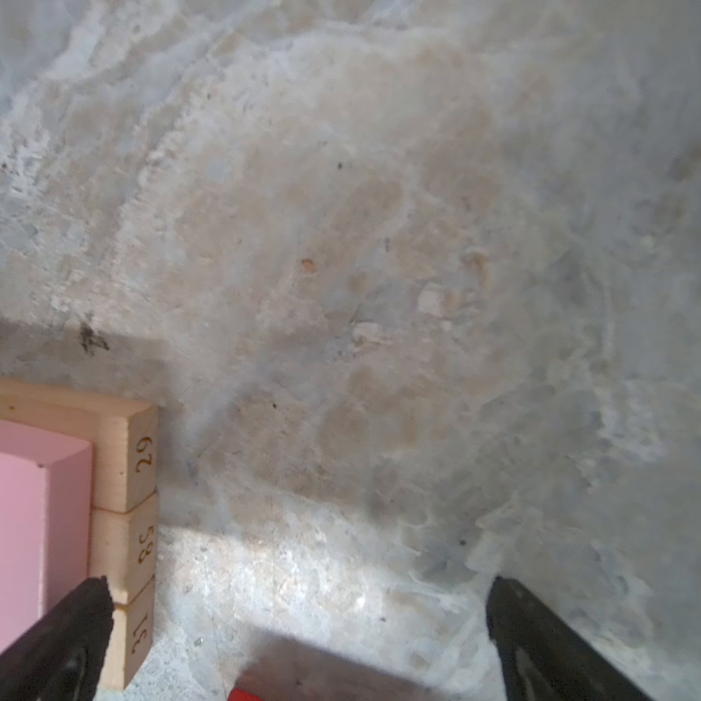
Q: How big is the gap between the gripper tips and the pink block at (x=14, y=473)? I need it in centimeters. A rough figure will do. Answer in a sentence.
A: Right now, the pink block at (x=14, y=473) is 7 centimeters from the gripper tips.
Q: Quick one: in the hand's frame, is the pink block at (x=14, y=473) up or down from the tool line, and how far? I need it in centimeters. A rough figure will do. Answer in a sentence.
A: The gripper's vertical error to the pink block at (x=14, y=473), expressed in its own frame, is 3 centimeters up.
